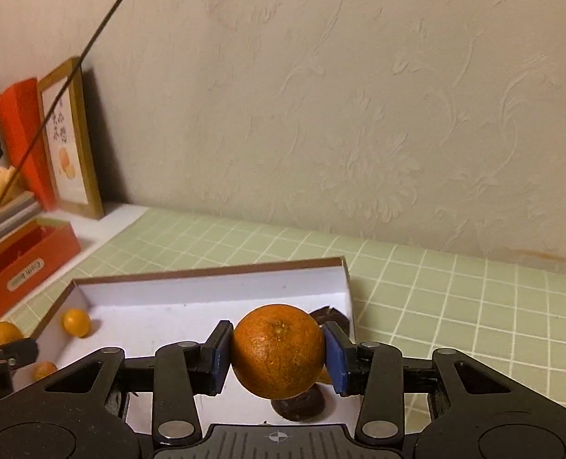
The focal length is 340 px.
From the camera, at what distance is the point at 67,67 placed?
548mm

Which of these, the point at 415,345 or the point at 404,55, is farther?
the point at 404,55

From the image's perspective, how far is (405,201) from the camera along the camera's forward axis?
0.407 m

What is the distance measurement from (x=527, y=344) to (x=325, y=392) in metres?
0.191

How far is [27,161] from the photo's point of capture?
743mm

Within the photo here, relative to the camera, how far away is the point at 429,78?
32.1cm

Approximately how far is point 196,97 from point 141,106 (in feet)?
0.474

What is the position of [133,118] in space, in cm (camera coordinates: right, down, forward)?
(-27.8, -21.1, 58.7)

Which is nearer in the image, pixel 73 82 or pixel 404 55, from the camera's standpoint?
pixel 404 55

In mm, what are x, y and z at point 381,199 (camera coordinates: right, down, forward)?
(123, -37, 423)

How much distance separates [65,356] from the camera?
1.057 feet

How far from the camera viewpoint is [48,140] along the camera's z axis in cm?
71.6

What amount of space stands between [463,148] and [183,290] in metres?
0.345

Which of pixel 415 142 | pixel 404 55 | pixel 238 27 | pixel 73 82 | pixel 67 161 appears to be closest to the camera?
pixel 404 55

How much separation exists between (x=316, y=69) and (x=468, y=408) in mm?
395

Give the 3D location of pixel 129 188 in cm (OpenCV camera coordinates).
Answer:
(-32.9, -9.0, 69.8)

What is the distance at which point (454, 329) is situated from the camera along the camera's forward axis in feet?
0.928

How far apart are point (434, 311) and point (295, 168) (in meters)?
0.260

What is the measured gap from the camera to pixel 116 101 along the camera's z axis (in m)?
0.591

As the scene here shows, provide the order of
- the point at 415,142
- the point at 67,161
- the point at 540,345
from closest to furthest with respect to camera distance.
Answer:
the point at 540,345 < the point at 415,142 < the point at 67,161

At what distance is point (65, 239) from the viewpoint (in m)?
0.516

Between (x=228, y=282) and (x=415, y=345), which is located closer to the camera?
(x=415, y=345)

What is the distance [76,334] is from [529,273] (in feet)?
1.713
